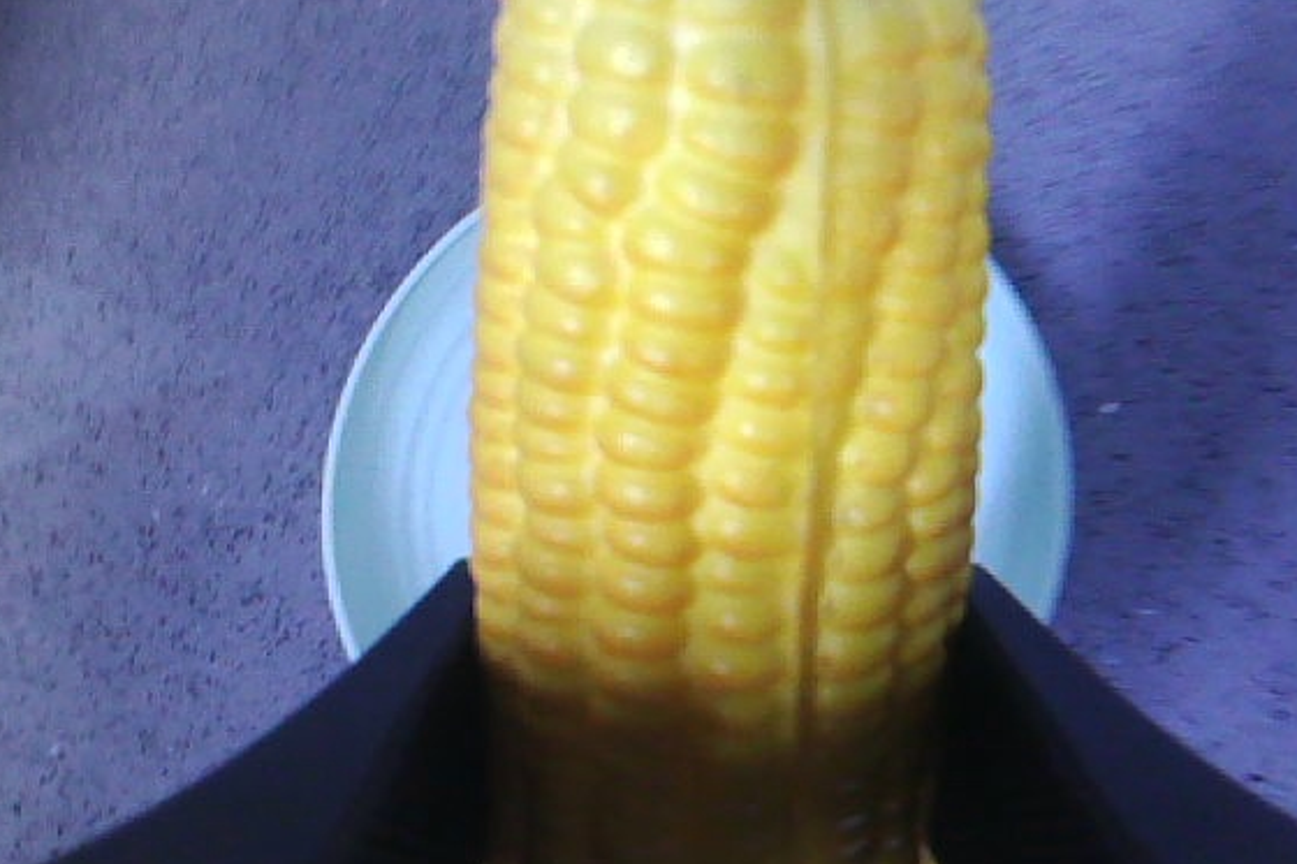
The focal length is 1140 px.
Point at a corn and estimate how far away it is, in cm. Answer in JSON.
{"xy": [733, 286], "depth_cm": 8.4}
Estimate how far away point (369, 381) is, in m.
0.326
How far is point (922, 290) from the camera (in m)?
0.089
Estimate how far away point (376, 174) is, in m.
0.390
